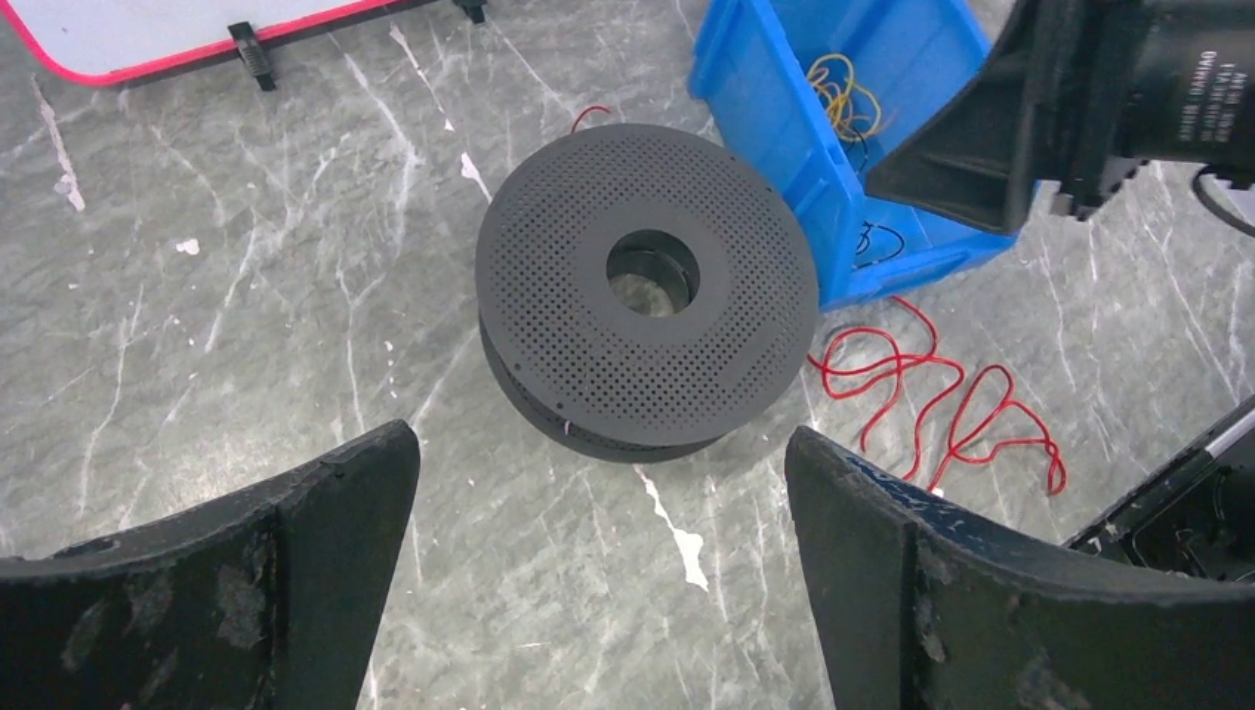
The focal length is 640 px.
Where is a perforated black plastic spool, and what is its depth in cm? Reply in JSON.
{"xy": [656, 383], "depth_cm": 34.4}
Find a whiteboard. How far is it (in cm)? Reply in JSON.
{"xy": [102, 40], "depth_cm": 37.7}
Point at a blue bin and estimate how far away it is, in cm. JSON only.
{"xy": [912, 43], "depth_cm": 45.3}
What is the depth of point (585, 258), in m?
0.359
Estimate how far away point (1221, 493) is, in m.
0.451
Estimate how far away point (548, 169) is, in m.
0.371
